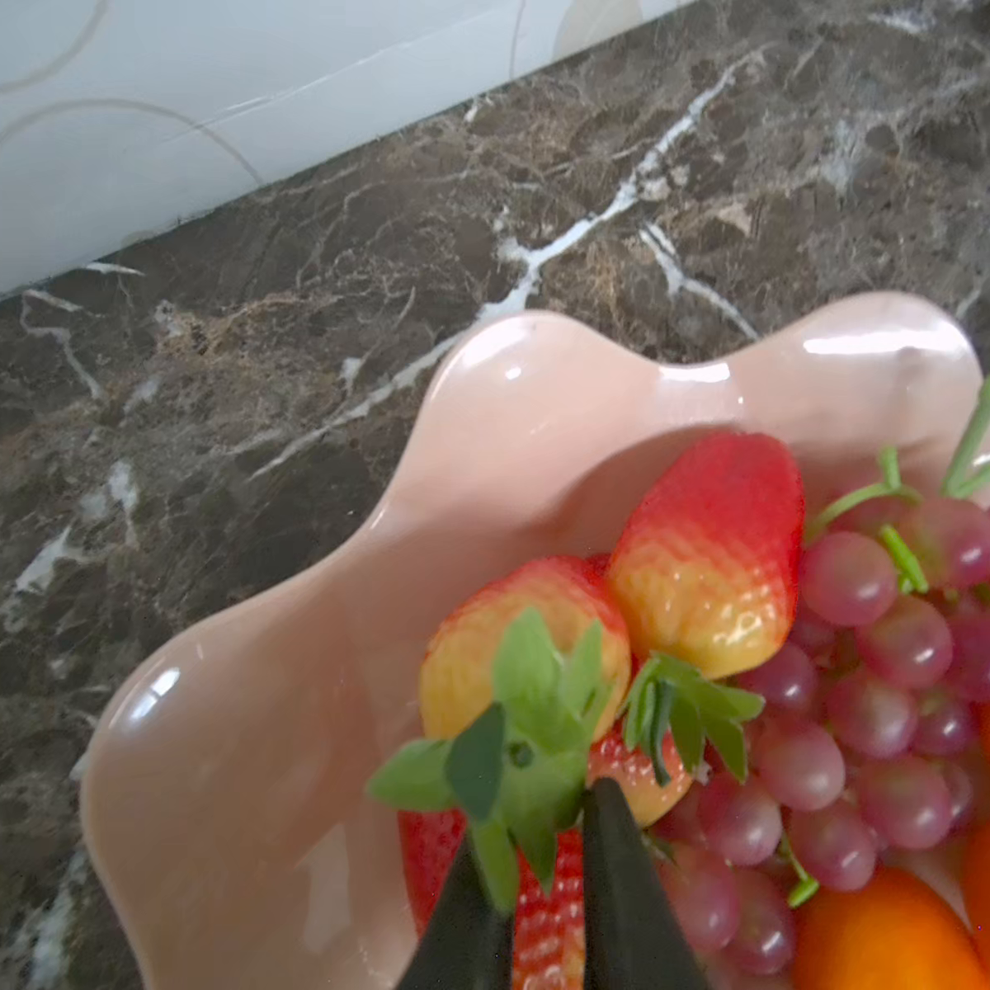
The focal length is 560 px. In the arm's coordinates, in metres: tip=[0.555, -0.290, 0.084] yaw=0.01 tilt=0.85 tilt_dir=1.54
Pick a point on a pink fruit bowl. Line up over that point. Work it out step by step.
Pink fruit bowl: at (240, 840)
Spot straight below the gripper: (545, 815)
Error right in the picture ≈ -0.055 m
Error up in the picture ≈ -0.004 m
Picture right, in the arm's axes = (cos(yaw), sin(yaw)) = (cos(0.01), sin(0.01)) = (1.000, 0.010)
Picture up, in the arm's axes = (-sin(yaw), cos(yaw)) = (-0.010, 1.000)
Move = error right × picture right + error up × picture up = -0.055 × (1.000, 0.010) + (-0.004) × (-0.010, 1.000) = (-0.055, -0.005) m
Target = tip + move = (0.555, -0.290) + (-0.055, -0.005) = (0.500, -0.295) m
Length of the move = √((-0.055)² + (-0.005)²) = 0.055 m
Lined up to begin with (within 0.02 m)? 0.055 ≥ 0.02, so no
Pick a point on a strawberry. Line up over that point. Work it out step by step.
Strawberry: at (702, 572)
Spot straight below the gripper: (545, 815)
Error right in the picture ≈ 0.030 m
Error up in the picture ≈ 0.039 m
Picture right, in the arm's axes = (cos(yaw), sin(yaw)) = (cos(0.01), sin(0.01)) = (1.000, 0.010)
Picture up, in the arm's axes = (-sin(yaw), cos(yaw)) = (-0.010, 1.000)
Move = error right × picture right + error up × picture up = 0.030 × (1.000, 0.010) + 0.039 × (-0.010, 1.000) = (0.030, 0.039) m
Target = tip + move = (0.555, -0.290) + (0.030, 0.039) = (0.585, -0.251) m
Length of the move = √(0.030² + 0.039²) = 0.049 m
Lined up to begin with (within 0.02 m)? 0.049 ≥ 0.02, so no
